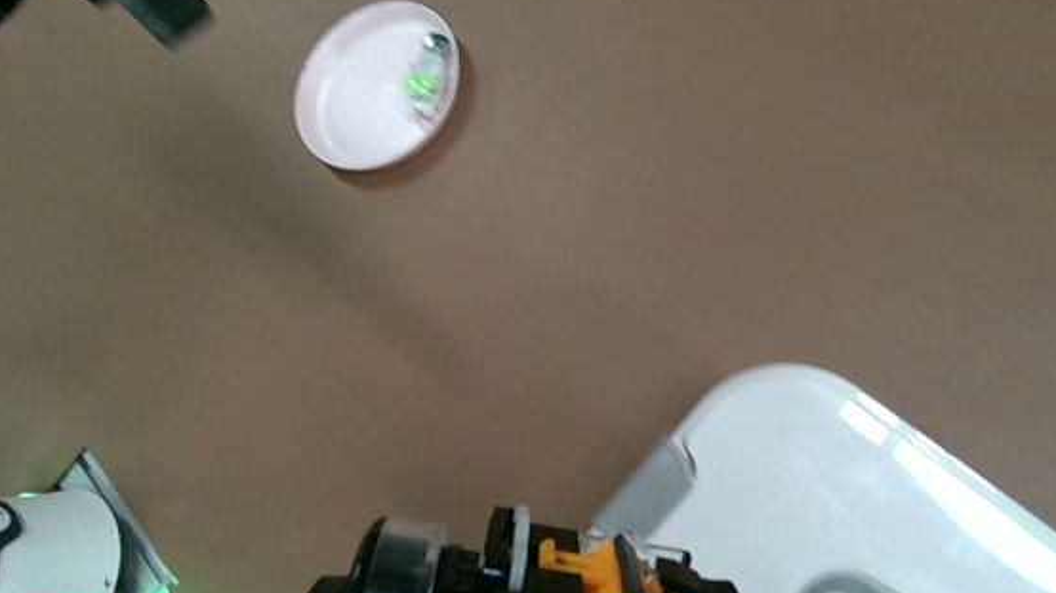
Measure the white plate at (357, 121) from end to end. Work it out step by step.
Actual size ~ 18.5 cm
Edge pixels: (312, 152), (442, 21)
Size in pixels = sqrt((442 - 312)**2 + (152 - 21)**2) = 185 px
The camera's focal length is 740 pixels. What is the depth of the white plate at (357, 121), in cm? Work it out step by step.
Distance from the camera = focal length * actual size / size in pixels = 740 * 18.5 / 185 = 74.0 cm
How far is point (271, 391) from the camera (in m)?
0.706
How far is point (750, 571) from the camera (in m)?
0.392
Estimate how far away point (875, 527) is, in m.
0.378
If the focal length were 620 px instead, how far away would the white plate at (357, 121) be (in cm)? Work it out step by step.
Distance from the camera = focal length * actual size / size in pixels = 620 * 18.5 / 185 = 62.0 cm
